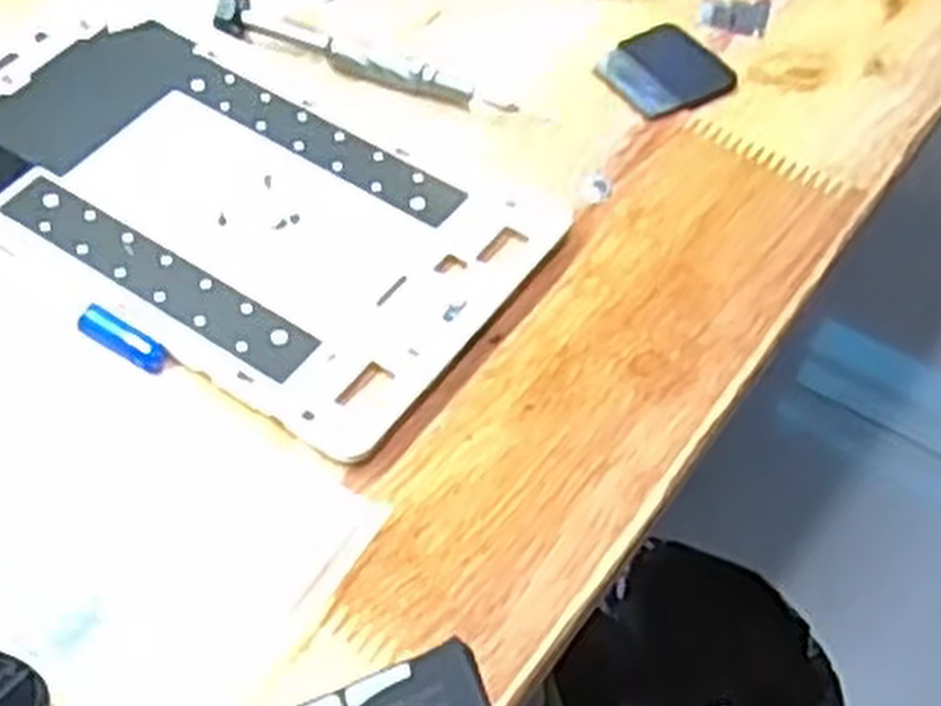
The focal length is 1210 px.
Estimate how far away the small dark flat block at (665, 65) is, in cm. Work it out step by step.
Opposite edges: (595, 67), (736, 85)
Real size ≈ 5.1 cm
Size in the image = √((736 - 595)² + (85 - 67)²) = 142 px
Distance from the camera = focal length × real size / size in the image = 1210 × 5.1 / 142 = 43.5 cm
